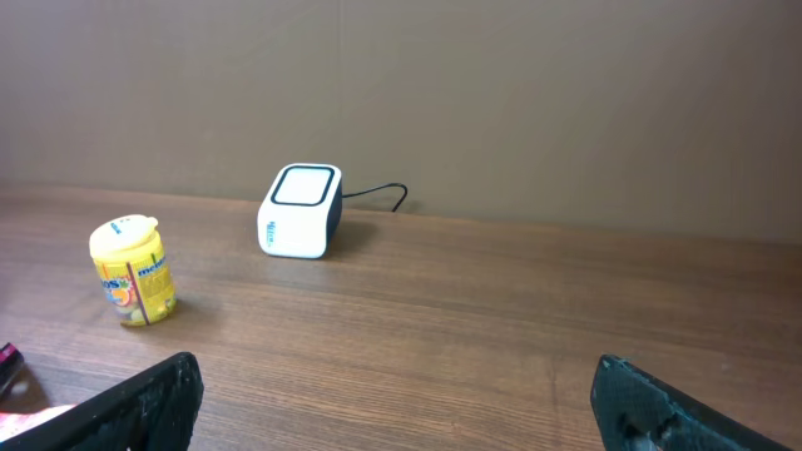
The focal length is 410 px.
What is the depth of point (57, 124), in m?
0.722
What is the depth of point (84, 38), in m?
0.644
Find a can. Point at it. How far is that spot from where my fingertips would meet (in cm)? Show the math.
Where the fingertips would meet: pixel (396, 373), depth ≈ 9.5 cm
Can: pixel (127, 249), depth ≈ 36.3 cm
Forward = object depth − fingertip depth = 36.3 − 9.5 = 26.8 cm
Right of the fingertips ≈ -24.3 cm
Down from the fingertips ≈ -1.1 cm
Straight-line distance = √(forward² + right² + down²) = √(26.8² + (-24.3)² + (-1.1)²) = 36.2 cm
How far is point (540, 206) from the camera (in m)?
0.620
